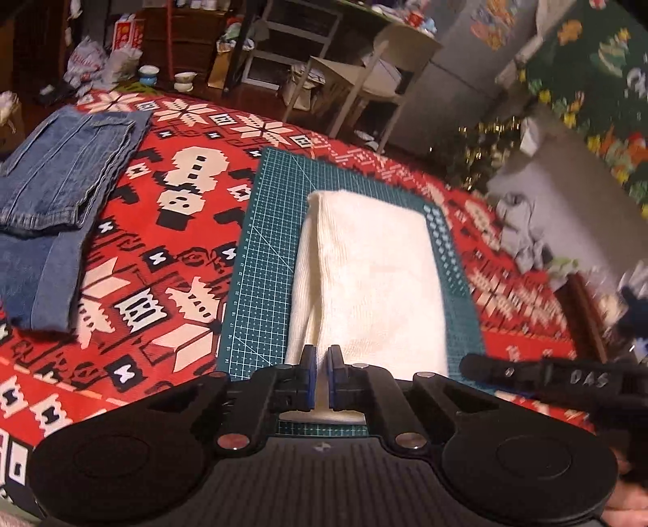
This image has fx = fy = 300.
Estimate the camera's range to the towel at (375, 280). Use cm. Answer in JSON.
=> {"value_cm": 23.8}
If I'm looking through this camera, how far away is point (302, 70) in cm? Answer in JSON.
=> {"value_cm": 144.4}
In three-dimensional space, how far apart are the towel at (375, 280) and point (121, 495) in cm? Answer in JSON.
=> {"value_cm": 22.1}
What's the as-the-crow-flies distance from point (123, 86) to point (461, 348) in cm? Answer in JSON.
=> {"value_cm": 185.8}
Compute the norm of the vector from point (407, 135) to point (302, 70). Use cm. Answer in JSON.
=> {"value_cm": 74.3}
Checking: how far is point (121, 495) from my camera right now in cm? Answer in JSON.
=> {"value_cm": 3.5}
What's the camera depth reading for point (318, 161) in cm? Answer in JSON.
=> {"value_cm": 40.8}
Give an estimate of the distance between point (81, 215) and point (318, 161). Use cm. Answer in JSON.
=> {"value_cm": 31.6}
